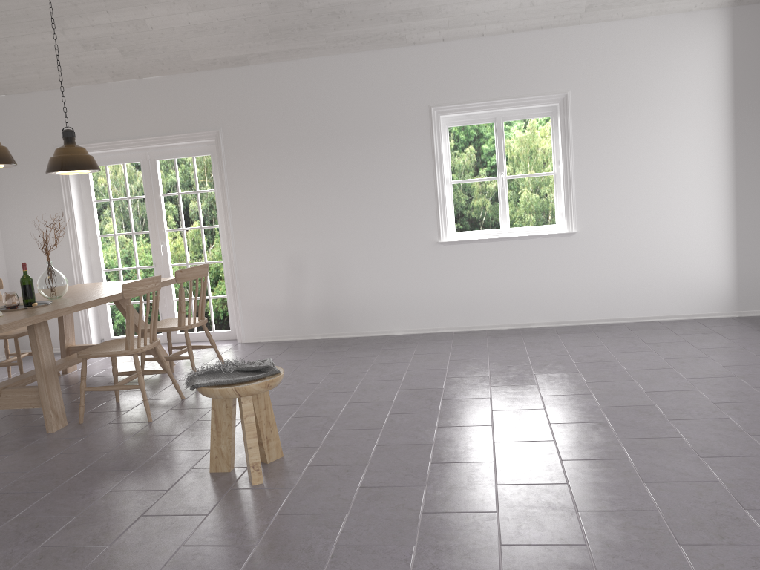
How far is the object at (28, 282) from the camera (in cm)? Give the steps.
Opposite edges: (23, 262), (29, 307)
True size ≈ 31.5 cm
Size in the image = sqrt((29 - 23)^2 + (307 - 262)^2) = 45 px
Focal length ≈ 660 px
Depth = focal length * true size / size in the image = 660 * 31.5 / 45 = 462.0 cm
